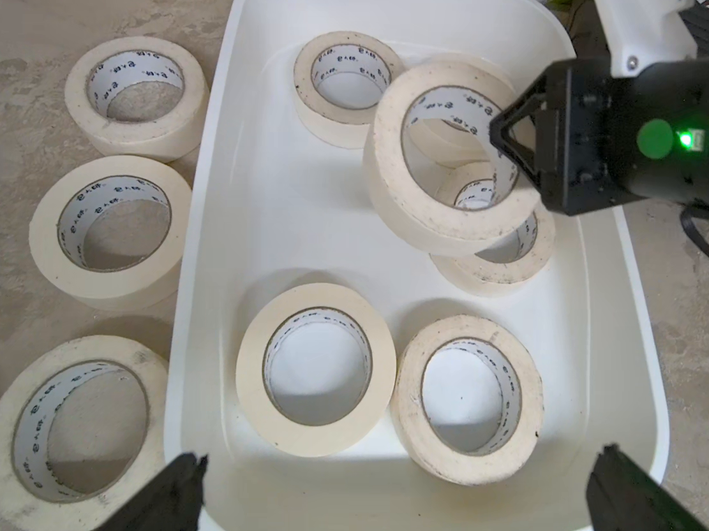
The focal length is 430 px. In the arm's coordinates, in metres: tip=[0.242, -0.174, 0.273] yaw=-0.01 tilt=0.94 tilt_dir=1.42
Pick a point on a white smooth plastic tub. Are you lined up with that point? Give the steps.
White smooth plastic tub: at (348, 515)
Where the gripper would land, going straight down: (343, 469)
Error right in the picture ≈ 0.005 m
Error up in the picture ≈ -0.027 m
Picture right, in the arm's axes = (cos(yaw), sin(yaw)) = (cos(-0.01), sin(-0.01)) = (1.000, -0.010)
Picture up, in the arm's axes = (-sin(yaw), cos(yaw)) = (0.010, 1.000)
Move = error right × picture right + error up × picture up = 0.005 × (1.000, -0.010) + (-0.027) × (0.010, 1.000) = (0.005, -0.027) m
New position = tip + move = (0.242, -0.174) + (0.005, -0.027) = (0.247, -0.201) m
Distance to move = √(0.005² + (-0.027)²) = 0.027 m
Lined up (within 0.02 m)? 0.027 ≥ 0.02, so no
